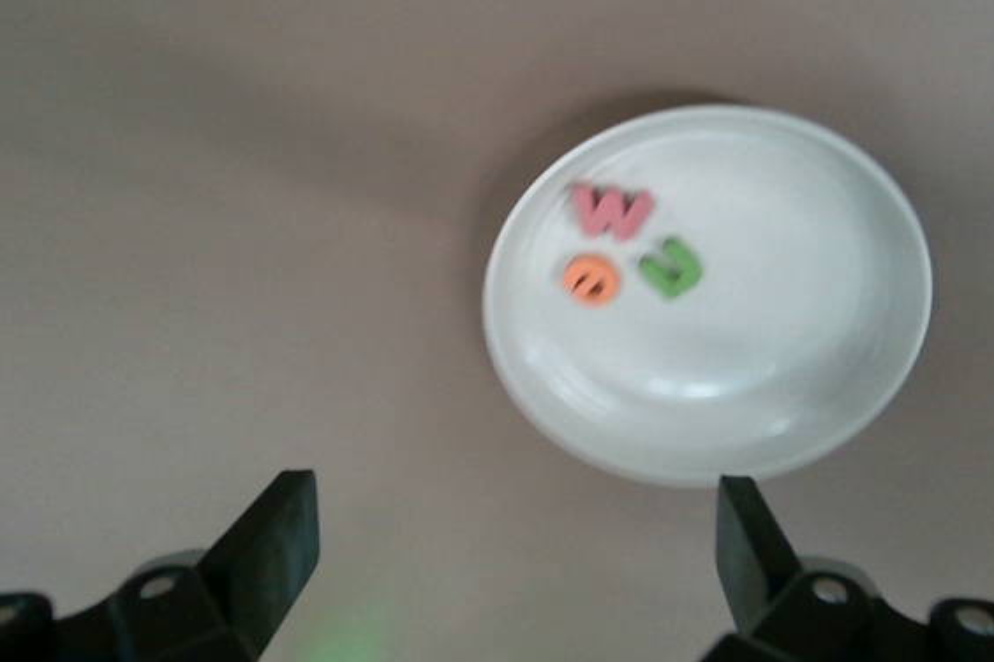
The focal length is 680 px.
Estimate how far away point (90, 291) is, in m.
0.362
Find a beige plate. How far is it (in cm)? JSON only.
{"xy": [829, 345], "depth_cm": 32.8}
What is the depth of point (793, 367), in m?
0.337
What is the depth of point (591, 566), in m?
0.423
